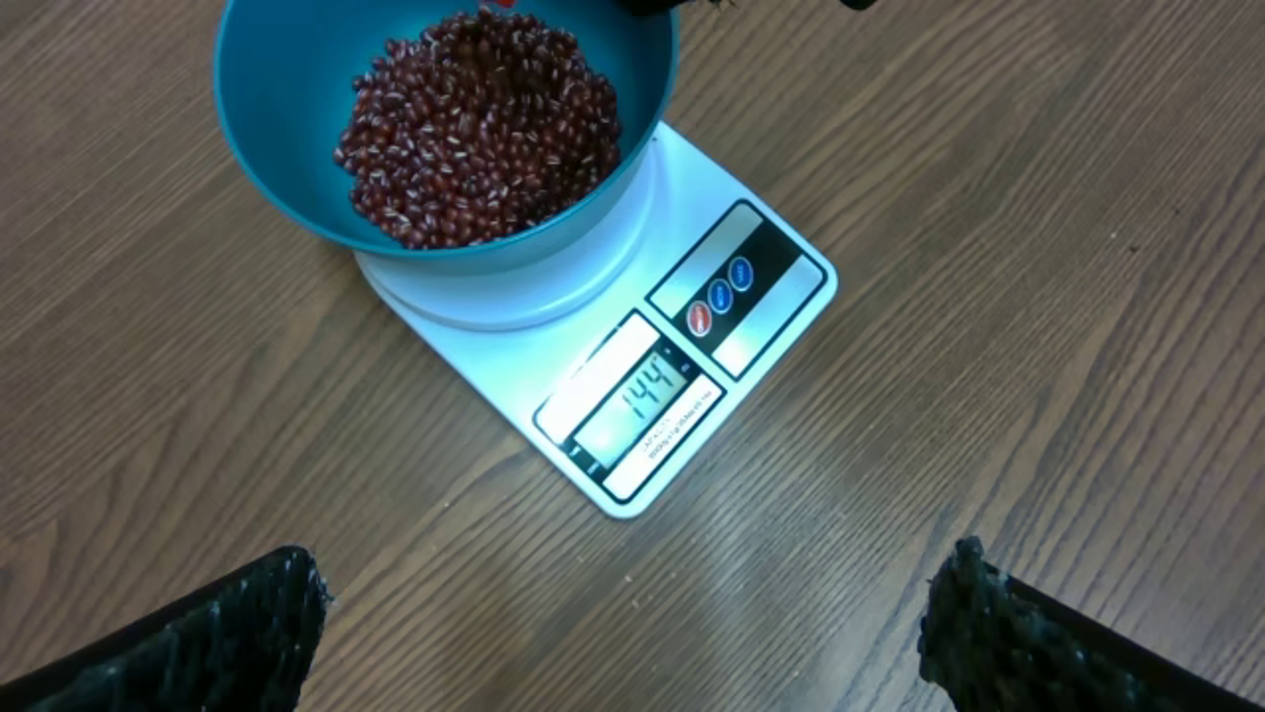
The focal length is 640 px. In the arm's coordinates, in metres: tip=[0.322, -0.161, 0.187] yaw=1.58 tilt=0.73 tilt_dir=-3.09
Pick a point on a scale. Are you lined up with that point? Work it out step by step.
Scale: pixel (617, 343)
Going straight down, the gripper lands at: (647, 553)
Offset right in the image ≈ -0.013 m
Offset up in the image ≈ 0.088 m
Image right, in the arm's axes = (cos(yaw), sin(yaw)) = (cos(1.58), sin(1.58)) = (-0.009, 1.000)
Image up, in the arm's axes = (-sin(yaw), cos(yaw)) = (-1.000, -0.009)
Move = offset right × image right + offset up × image up = -0.013 × (-0.009, 1.000) + 0.088 × (-1.000, -0.009) = (-0.088, -0.014) m
Goal = tip + move = (0.322, -0.161) + (-0.088, -0.014) = (0.234, -0.175) m
Length of the move = √((-0.088)² + (-0.014)²) = 0.089 m
Lined up (within 0.02 m)? 0.089 ≥ 0.02, so no
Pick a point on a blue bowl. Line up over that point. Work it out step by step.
Blue bowl: pixel (297, 46)
Going straight down, the gripper lands at: (647, 553)
Offset right in the image ≈ -0.141 m
Offset up in the image ≈ 0.195 m
Image right, in the arm's axes = (cos(yaw), sin(yaw)) = (cos(1.58), sin(1.58)) = (-0.009, 1.000)
Image up, in the arm's axes = (-sin(yaw), cos(yaw)) = (-1.000, -0.009)
Move = offset right × image right + offset up × image up = -0.141 × (-0.009, 1.000) + 0.195 × (-1.000, -0.009) = (-0.194, -0.143) m
Goal = tip + move = (0.322, -0.161) + (-0.194, -0.143) = (0.128, -0.304) m
Length of the move = √((-0.194)² + (-0.143)²) = 0.241 m
Already lined up (within 0.02 m)? 0.241 ≥ 0.02, so no
